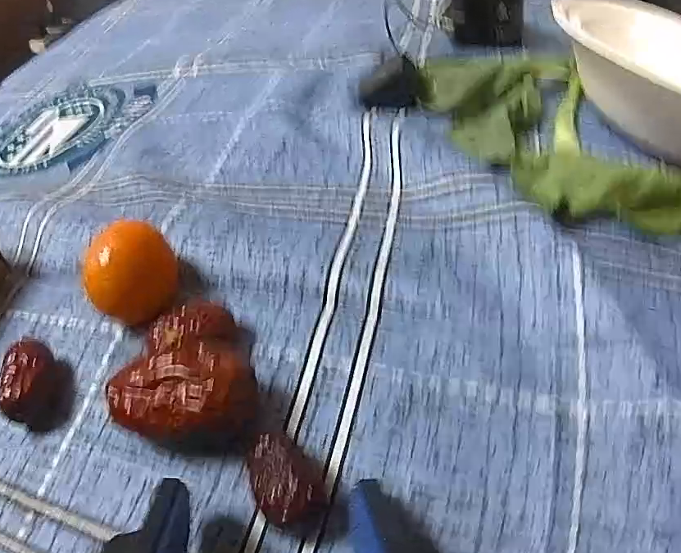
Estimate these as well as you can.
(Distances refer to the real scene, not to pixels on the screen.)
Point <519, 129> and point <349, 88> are 0.098 m apart.
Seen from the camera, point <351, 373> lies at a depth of 0.145 m.
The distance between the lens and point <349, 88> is 0.270 m.
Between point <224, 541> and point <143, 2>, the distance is 0.541 m.
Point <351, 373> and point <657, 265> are 0.129 m apart.
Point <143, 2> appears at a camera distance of 0.463 m.
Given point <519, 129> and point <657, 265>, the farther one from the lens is point <519, 129>.
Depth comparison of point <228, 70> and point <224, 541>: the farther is point <228, 70>.
